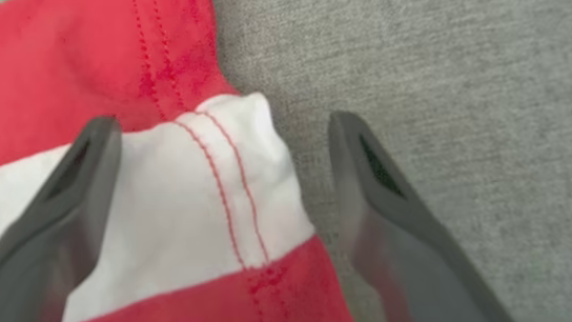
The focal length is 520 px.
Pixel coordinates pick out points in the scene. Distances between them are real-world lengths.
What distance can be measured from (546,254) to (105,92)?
0.344 ft

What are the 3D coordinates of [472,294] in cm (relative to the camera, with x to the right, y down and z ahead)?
(2.4, 1.7, 7.5)

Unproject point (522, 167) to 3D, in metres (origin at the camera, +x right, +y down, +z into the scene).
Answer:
(0.049, 0.001, 0.120)

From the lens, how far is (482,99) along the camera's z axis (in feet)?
0.398

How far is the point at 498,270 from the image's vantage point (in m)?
0.122

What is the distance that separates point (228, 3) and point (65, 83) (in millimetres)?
49

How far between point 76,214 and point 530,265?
0.093 m

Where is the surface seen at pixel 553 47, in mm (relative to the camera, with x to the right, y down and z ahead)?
(57, -24, 117)

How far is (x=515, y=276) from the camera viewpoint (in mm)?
121

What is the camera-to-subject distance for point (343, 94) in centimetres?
12.9

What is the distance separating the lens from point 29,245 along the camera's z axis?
74mm

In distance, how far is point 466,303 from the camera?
0.242 ft

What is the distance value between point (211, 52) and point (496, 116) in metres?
0.066

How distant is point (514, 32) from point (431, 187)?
0.039 m

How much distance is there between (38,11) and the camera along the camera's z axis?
0.129m

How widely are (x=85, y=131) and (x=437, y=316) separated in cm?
6.7

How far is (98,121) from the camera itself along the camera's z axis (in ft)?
0.327

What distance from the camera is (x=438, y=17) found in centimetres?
12.3
